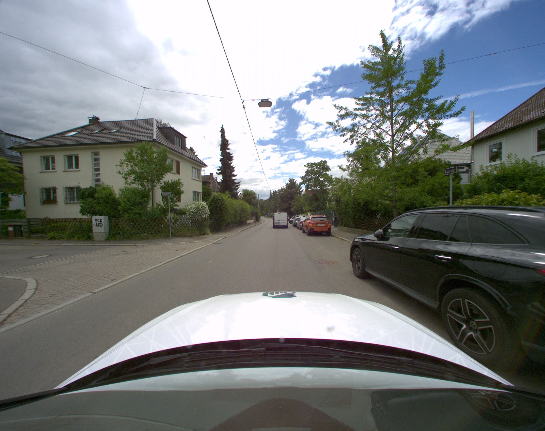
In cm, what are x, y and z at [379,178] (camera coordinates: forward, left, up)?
(1038, -523, 182)

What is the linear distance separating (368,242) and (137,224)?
13.8 m

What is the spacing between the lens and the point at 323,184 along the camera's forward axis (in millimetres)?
40033

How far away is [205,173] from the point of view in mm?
49002

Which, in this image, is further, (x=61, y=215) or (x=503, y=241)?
(x=61, y=215)

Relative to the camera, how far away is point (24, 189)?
1691 cm

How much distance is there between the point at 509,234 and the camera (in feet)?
6.75

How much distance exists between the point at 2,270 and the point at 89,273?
3.43 meters

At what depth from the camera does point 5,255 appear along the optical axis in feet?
29.1

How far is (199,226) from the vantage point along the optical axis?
1571 cm

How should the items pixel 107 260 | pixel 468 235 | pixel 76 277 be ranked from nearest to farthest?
pixel 468 235
pixel 76 277
pixel 107 260

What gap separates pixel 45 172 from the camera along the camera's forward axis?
17.4m

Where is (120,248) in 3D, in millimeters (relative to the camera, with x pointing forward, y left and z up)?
(10190, 7798, -1697)

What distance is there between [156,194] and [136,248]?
8.16 m

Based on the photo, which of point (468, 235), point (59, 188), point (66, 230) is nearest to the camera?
point (468, 235)

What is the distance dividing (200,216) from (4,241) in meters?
11.4

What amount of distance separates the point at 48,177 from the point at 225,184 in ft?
66.2

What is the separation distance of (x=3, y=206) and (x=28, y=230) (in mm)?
9001

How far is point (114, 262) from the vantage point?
291 inches

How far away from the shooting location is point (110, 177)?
668 inches

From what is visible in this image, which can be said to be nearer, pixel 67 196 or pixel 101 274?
pixel 101 274

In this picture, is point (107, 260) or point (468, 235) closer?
point (468, 235)

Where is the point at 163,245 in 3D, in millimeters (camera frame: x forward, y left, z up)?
(10828, 6014, -1657)
